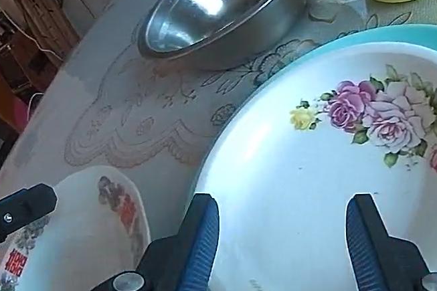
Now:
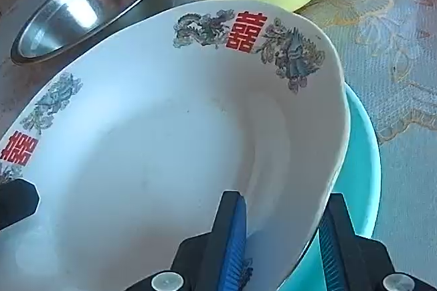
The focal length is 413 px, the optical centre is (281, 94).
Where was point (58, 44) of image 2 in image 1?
[188, 34]
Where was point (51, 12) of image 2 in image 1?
[173, 2]
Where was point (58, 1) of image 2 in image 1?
out of view
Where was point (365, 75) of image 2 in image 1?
out of view
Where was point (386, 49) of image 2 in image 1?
out of view
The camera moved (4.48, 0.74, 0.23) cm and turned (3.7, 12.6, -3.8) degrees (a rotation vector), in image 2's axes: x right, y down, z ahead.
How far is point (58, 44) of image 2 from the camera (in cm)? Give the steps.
Same point in image 1: (188, 34)
Lens distortion: too large to triangulate
Depth ≈ 34.4 cm
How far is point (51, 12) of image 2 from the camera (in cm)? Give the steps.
Same point in image 1: (173, 2)
Lens distortion: too large to triangulate
Depth ≈ 35.5 cm
